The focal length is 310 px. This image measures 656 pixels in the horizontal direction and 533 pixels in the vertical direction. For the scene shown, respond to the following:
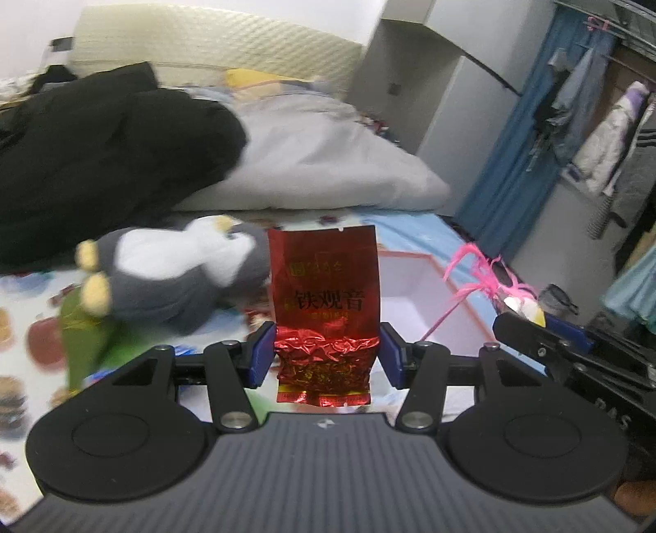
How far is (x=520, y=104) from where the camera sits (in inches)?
70.13

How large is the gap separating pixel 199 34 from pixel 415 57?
1.444 meters

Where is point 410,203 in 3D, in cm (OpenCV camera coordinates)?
(26.8, -17.2, 95.9)

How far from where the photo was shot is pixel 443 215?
94.50 inches

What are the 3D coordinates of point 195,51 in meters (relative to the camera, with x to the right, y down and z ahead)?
(-0.743, -1.161, 1.326)

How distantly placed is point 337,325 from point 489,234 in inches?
94.20

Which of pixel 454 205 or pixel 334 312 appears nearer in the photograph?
pixel 334 312

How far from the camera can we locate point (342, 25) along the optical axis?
1.555m

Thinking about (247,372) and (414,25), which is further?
(414,25)

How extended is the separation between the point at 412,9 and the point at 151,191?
1717 mm

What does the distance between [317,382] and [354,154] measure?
1030 millimetres

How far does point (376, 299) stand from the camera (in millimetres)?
139

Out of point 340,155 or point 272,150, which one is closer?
point 272,150

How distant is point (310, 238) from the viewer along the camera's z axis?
13.4 cm

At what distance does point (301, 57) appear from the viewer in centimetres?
157.0

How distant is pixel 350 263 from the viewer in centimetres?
13.5

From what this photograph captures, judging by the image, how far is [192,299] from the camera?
1.332 feet

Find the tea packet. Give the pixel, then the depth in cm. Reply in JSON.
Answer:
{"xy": [324, 312], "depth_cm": 14.3}
